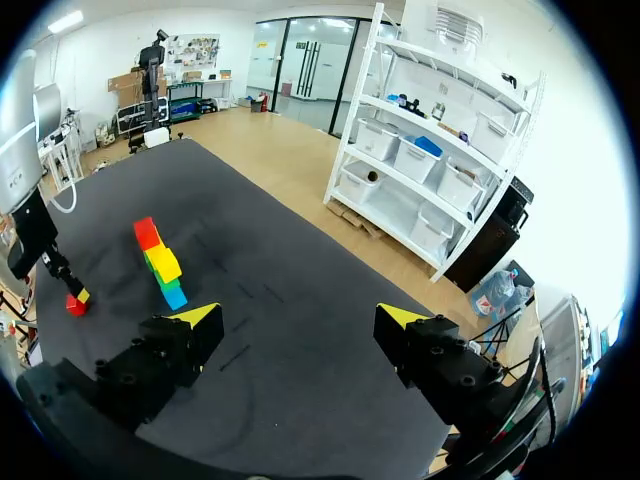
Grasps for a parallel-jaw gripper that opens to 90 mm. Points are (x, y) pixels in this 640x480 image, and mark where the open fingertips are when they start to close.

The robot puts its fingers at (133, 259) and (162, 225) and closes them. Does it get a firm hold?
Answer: Yes

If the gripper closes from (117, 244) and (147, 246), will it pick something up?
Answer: No

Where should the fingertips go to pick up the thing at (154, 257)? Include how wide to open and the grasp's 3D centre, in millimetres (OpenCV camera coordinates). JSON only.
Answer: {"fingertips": [[128, 251], [177, 237]], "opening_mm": 84, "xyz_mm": [-220, 17, 243]}

